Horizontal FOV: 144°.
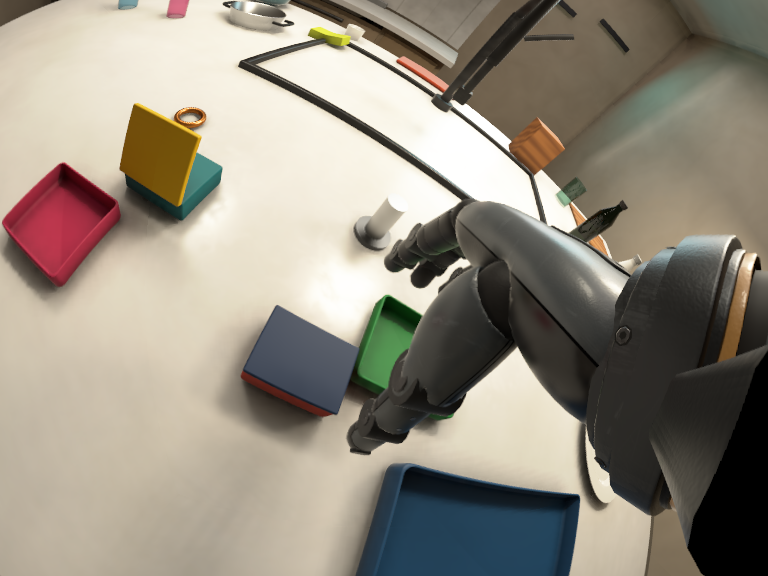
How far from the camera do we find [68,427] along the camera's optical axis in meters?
0.139

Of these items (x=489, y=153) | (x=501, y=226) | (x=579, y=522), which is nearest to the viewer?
(x=501, y=226)

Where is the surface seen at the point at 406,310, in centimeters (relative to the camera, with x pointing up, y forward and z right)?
(-2.7, 36.9, 2.7)

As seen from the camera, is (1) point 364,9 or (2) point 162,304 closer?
(2) point 162,304

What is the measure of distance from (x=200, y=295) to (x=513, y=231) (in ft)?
0.940

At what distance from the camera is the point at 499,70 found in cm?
249.1

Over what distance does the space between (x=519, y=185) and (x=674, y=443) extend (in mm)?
1036

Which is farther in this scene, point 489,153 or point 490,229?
point 489,153

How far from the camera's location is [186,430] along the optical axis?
0.670 ft

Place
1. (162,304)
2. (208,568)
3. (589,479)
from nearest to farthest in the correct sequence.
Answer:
(208,568) → (162,304) → (589,479)

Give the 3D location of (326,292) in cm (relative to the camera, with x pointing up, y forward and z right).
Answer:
(-0.5, 34.5, -6.6)

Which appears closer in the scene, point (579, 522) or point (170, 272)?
point (170, 272)

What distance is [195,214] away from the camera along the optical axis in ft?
0.979

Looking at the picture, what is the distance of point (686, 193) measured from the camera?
1.259 metres

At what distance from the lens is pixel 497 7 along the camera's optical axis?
6.413 ft

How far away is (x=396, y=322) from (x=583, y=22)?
142.72 inches

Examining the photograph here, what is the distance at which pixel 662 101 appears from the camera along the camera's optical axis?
1.583 m

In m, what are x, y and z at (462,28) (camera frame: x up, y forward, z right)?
(2.316, 1.964, 0.701)

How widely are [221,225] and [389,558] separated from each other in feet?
1.330

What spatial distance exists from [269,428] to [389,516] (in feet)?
0.450

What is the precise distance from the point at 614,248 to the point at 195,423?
96.21 inches

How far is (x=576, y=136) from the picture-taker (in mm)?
2739

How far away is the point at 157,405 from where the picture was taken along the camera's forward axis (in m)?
0.199
